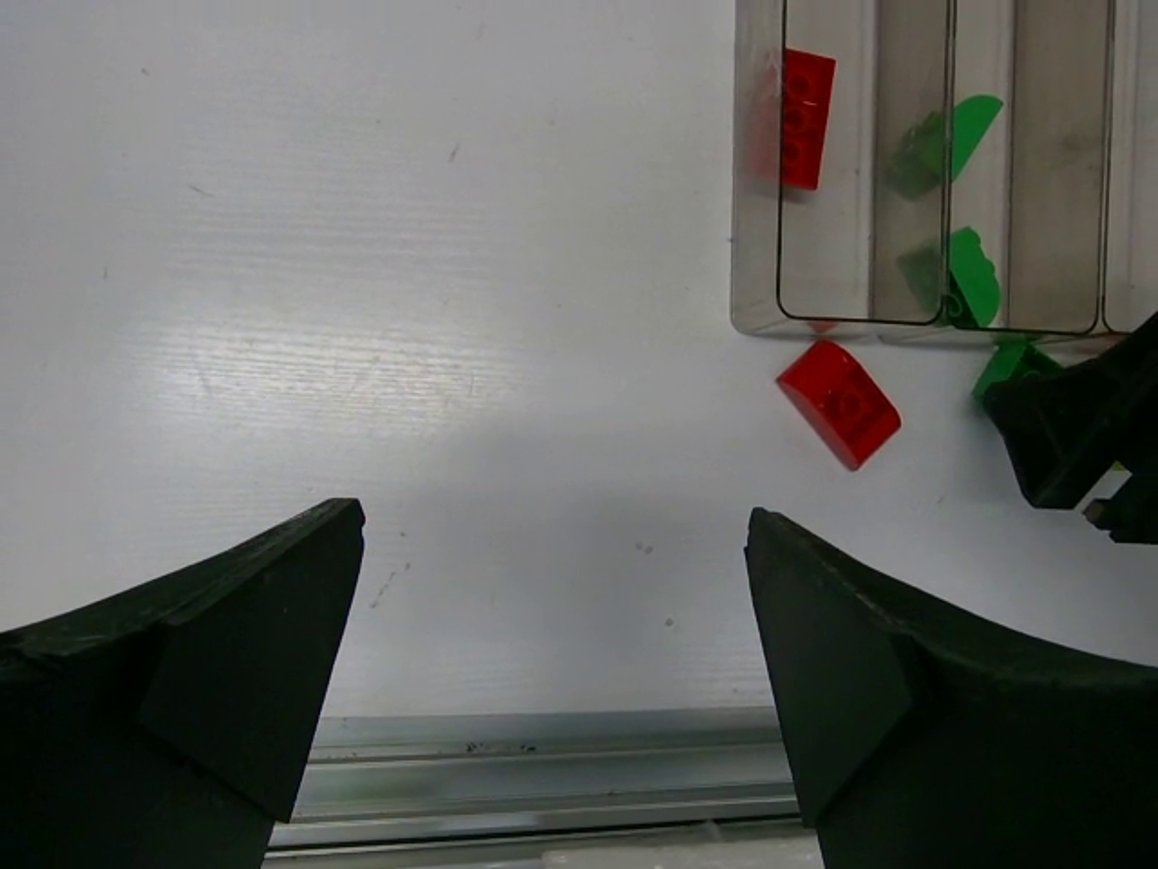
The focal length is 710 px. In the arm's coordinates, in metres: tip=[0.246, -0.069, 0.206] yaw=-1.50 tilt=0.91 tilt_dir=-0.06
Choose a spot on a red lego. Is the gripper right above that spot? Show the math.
Red lego: at (825, 381)
Going straight down, the gripper lands at: (501, 481)
Error right in the picture ≈ 0.155 m
Error up in the picture ≈ 0.049 m
Picture right, in the arm's axes = (cos(yaw), sin(yaw)) = (cos(-1.50), sin(-1.50)) = (0.071, -0.997)
Picture up, in the arm's axes = (-sin(yaw), cos(yaw)) = (0.997, 0.071)
Move = error right × picture right + error up × picture up = 0.155 × (0.071, -0.997) + 0.049 × (0.997, 0.071) = (0.060, -0.151) m
Target = tip + move = (0.246, -0.069) + (0.060, -0.151) = (0.306, -0.220) m
Distance to move = √(0.060² + (-0.151)²) = 0.162 m
Lined up (within 0.02 m)? 0.162 ≥ 0.02, so no
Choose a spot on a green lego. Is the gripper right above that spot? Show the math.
Green lego: at (914, 171)
Going straight down, the gripper lands at: (501, 481)
Error right in the picture ≈ 0.203 m
Error up in the picture ≈ 0.156 m
Picture right, in the arm's axes = (cos(yaw), sin(yaw)) = (cos(-1.50), sin(-1.50)) = (0.071, -0.997)
Picture up, in the arm's axes = (-sin(yaw), cos(yaw)) = (0.997, 0.071)
Move = error right × picture right + error up × picture up = 0.203 × (0.071, -0.997) + 0.156 × (0.997, 0.071) = (0.170, -0.191) m
Target = tip + move = (0.246, -0.069) + (0.170, -0.191) = (0.416, -0.260) m
Distance to move = √(0.170² + (-0.191)²) = 0.256 m
Lined up (within 0.02 m)? 0.256 ≥ 0.02, so no
